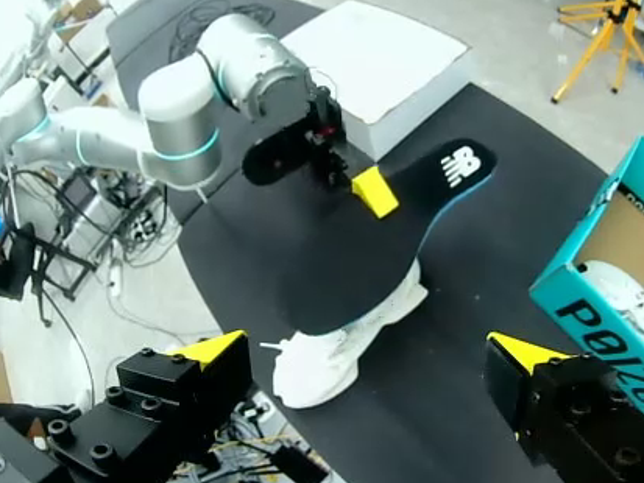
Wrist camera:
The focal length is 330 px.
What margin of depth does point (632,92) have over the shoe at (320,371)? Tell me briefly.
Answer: Something like 748mm.
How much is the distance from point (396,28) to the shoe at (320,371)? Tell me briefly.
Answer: About 666mm apart.
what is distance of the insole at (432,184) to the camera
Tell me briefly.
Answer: 281mm or so.
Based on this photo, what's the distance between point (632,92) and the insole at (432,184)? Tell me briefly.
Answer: Looks like 2133mm.
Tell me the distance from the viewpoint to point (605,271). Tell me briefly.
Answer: Looks like 347mm.
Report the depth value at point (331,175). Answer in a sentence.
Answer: Point (331,175) sits about 334mm away.
